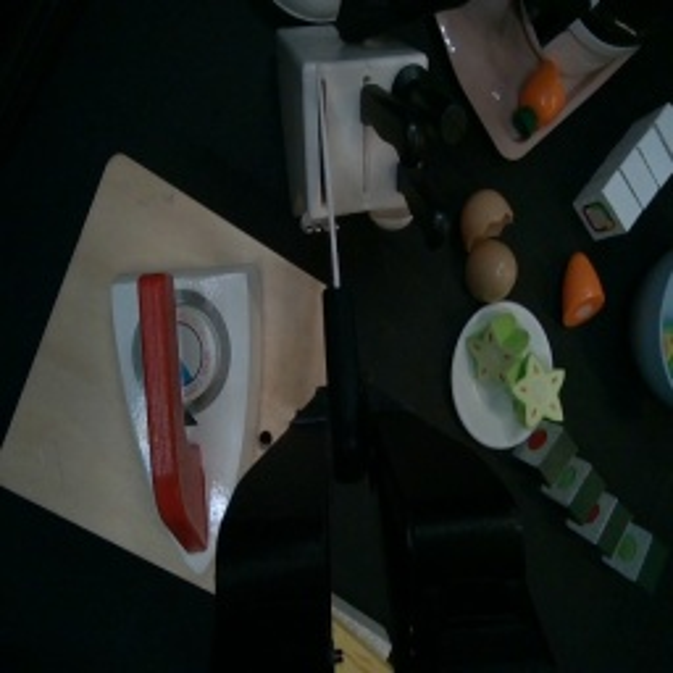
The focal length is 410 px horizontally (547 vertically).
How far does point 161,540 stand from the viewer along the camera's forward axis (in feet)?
0.798

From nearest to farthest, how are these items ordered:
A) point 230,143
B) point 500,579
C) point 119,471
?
1. point 500,579
2. point 119,471
3. point 230,143

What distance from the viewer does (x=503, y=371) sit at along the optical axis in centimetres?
33.9

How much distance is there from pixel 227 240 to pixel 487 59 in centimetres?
26.3

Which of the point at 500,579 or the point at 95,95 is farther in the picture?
the point at 95,95

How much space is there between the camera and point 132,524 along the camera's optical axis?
0.241 m

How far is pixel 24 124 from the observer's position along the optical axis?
297 millimetres

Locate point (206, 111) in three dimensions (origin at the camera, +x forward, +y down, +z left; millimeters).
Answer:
(313, -131, 101)

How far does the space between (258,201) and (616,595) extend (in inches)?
17.06

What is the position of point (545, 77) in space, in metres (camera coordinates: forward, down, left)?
(0.340, -0.164, -0.173)

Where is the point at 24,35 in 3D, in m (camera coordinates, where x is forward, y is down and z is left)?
(0.290, -0.162, 0.222)

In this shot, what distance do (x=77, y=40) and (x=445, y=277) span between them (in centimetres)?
31.4

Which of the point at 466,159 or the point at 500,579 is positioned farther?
the point at 466,159

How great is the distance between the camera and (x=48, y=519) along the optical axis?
307mm

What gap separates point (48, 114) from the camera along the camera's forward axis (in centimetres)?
29.8

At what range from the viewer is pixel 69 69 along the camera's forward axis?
0.981 feet

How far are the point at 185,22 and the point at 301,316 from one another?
0.201 metres

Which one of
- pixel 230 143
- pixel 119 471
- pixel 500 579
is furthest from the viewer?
pixel 230 143

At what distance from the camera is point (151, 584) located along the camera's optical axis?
12.62 inches

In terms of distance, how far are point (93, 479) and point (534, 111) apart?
1.261 feet

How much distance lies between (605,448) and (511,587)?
0.389 metres

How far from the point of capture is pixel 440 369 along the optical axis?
0.354 m

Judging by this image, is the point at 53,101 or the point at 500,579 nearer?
the point at 500,579
